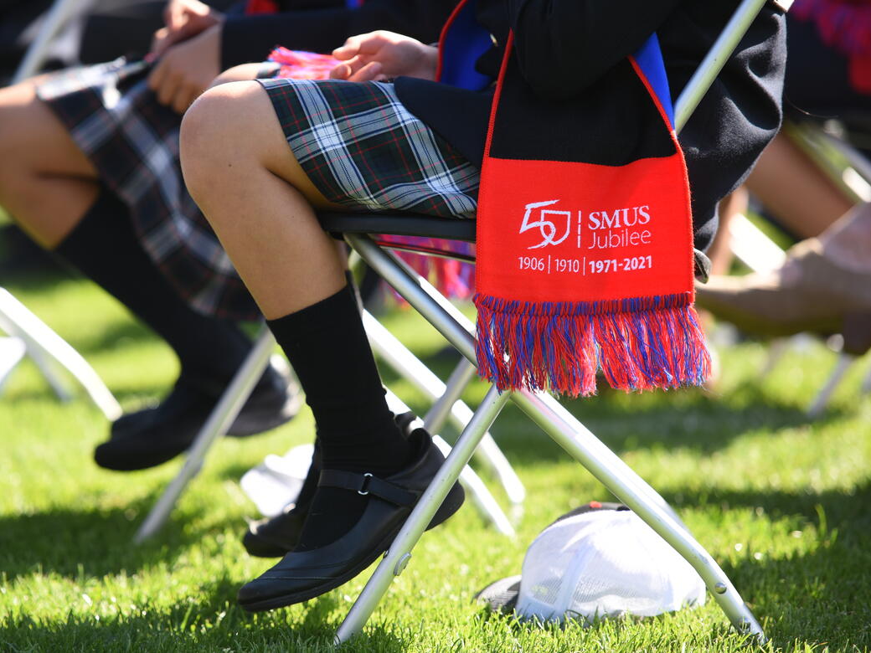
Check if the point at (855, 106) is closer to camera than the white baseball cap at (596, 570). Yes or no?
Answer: No.
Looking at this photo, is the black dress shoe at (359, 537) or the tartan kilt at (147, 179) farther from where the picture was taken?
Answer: The tartan kilt is farther.
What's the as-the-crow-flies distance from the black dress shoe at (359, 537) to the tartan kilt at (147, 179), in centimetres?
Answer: Looks like 61 cm.
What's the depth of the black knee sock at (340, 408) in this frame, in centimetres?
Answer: 152 cm or so.
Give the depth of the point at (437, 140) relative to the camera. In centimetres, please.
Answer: Around 148 cm.
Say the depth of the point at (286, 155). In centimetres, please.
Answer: Approximately 147 cm.
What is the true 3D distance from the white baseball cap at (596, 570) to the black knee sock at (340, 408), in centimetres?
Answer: Somewhere around 32 cm.
